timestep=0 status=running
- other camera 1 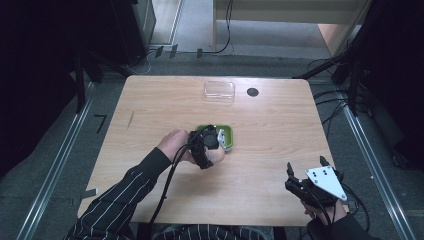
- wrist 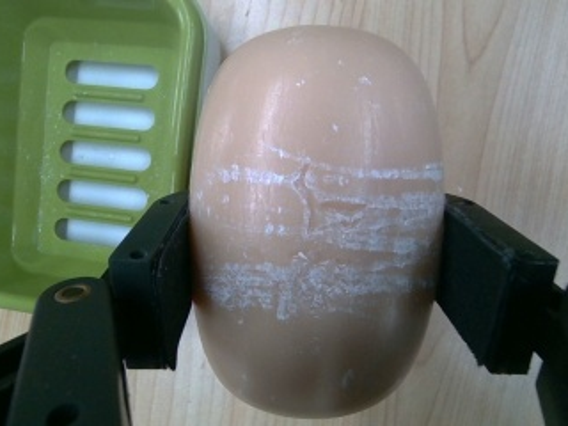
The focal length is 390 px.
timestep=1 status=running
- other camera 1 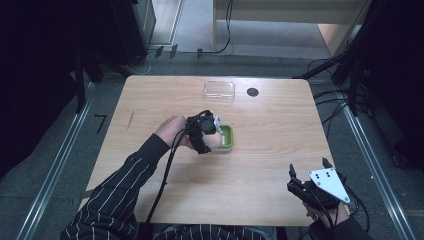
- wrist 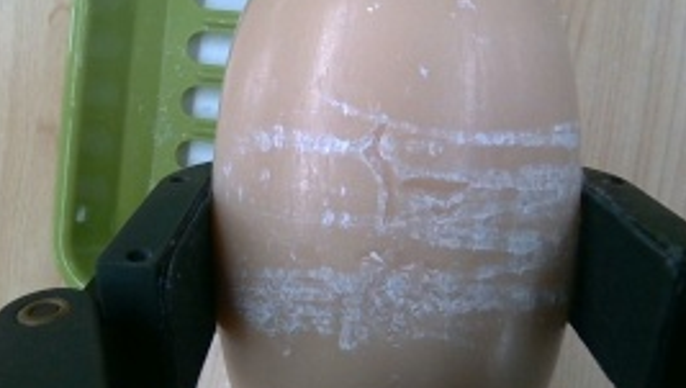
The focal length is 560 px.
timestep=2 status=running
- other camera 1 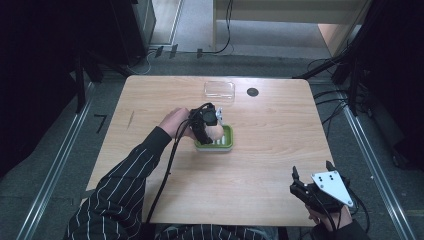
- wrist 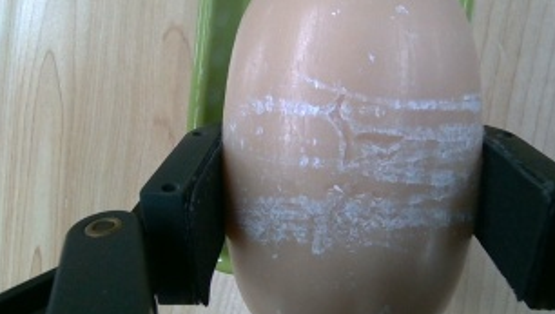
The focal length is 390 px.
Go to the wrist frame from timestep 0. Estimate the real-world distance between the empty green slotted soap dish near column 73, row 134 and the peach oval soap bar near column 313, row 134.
About 0.127m.
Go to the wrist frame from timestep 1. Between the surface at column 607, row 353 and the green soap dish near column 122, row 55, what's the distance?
About 0.148m.
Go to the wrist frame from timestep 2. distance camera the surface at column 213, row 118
About 0.142m.
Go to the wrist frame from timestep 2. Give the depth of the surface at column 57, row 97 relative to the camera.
About 0.193m.
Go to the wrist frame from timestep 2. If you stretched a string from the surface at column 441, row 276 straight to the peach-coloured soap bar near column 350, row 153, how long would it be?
About 0.035m.
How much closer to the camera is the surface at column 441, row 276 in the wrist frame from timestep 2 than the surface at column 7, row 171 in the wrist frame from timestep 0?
0.071m.
